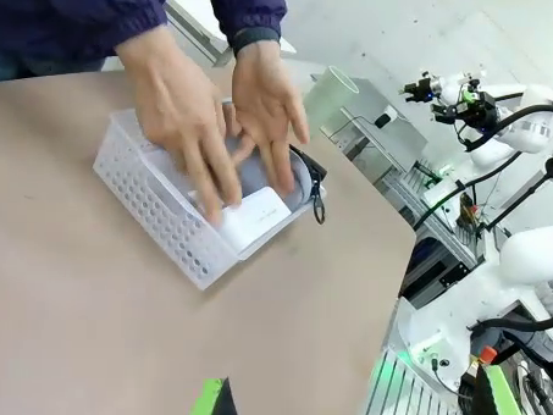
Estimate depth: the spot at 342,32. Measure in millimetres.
2931 millimetres
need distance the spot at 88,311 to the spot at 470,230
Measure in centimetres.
191.7 centimetres
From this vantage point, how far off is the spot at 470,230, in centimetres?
194.6 centimetres
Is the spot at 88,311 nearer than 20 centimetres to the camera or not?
Nope
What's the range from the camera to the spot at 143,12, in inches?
15.2 inches
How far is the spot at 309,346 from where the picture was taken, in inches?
20.5 inches
